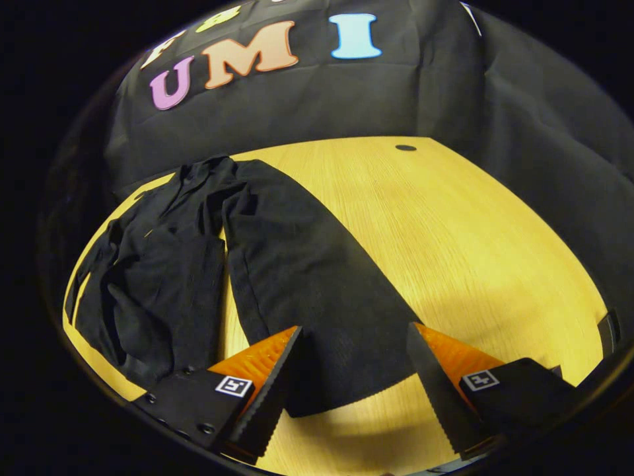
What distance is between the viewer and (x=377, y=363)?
12.7 cm

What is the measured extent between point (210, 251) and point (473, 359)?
0.25 metres

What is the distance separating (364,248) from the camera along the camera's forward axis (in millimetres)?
222

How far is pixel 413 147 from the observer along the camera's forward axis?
19.18 inches

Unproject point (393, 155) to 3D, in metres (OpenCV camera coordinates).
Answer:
(0.166, -0.219, 0.441)

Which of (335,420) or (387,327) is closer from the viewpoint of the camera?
(335,420)

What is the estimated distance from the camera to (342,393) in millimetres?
113

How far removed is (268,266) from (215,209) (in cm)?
16.0

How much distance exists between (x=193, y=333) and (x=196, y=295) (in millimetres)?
44

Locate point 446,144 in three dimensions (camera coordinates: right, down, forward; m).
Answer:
(0.428, -0.385, 0.593)

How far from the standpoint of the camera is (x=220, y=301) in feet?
0.61

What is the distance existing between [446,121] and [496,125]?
0.21 meters

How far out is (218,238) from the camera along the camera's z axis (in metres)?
0.24

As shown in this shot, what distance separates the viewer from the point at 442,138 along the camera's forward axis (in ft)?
1.91

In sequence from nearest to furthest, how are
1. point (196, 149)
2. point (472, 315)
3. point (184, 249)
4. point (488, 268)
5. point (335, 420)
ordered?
point (335, 420) < point (472, 315) < point (488, 268) < point (184, 249) < point (196, 149)

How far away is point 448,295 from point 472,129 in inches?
29.48

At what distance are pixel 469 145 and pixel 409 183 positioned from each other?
0.54 metres

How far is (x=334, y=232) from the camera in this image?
0.773ft

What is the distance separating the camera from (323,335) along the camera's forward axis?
0.495 feet

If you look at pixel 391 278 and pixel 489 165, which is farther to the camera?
pixel 489 165

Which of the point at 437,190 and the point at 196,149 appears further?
the point at 196,149

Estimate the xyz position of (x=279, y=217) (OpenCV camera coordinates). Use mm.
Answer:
(-47, -30, 269)

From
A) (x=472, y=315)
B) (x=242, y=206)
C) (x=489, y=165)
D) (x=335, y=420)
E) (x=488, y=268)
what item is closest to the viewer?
(x=335, y=420)
